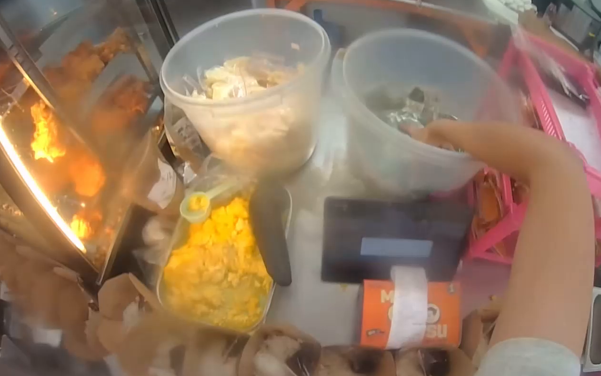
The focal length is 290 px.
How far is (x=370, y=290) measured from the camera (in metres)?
0.441

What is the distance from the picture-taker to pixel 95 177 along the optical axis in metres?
0.408

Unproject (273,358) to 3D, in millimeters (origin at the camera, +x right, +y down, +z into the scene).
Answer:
(-41, 273, 414)

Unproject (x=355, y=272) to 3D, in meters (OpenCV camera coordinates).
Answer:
(0.096, 0.144, 0.488)

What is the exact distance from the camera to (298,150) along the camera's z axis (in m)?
0.597

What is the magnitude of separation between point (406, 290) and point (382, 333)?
0.076m

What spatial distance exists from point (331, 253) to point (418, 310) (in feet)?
0.573

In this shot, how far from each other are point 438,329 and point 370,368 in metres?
0.128

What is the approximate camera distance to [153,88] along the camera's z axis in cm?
52.1

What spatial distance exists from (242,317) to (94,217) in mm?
318

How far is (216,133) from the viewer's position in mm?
524

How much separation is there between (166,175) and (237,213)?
0.149 metres

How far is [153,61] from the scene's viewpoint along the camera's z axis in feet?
1.640

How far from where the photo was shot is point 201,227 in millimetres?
527

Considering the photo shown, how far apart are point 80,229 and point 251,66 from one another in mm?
483

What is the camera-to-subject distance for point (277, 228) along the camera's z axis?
47.4 cm

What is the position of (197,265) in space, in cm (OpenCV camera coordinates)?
(-19.3, 14.4, 51.0)

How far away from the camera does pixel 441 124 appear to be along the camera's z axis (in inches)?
14.62
